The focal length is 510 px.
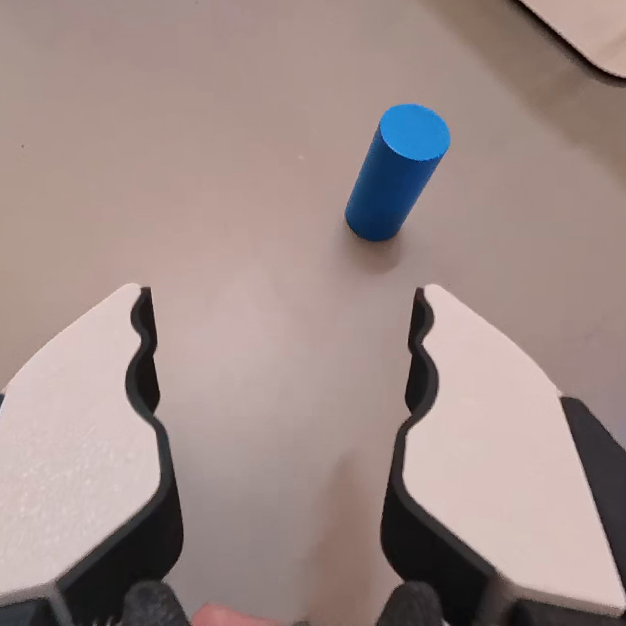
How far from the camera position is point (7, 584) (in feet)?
0.193

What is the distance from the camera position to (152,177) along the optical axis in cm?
25.2

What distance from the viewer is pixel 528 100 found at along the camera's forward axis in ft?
1.050

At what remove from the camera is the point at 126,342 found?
10.1cm

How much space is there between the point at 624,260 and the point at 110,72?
0.293m

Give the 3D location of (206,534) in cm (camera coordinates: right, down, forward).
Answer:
(-4.1, 8.4, 19.2)

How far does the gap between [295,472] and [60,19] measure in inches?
10.95

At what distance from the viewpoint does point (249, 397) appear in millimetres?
217

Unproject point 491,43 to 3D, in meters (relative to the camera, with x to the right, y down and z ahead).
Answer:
(0.112, -0.171, 0.336)

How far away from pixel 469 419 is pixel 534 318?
0.626ft

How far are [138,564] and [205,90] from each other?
26.5 cm

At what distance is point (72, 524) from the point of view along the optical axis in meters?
0.066

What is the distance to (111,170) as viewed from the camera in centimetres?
24.9

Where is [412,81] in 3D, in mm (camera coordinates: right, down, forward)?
(58, -137, 310)

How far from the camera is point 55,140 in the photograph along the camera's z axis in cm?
25.0

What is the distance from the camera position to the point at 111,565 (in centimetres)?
6.4
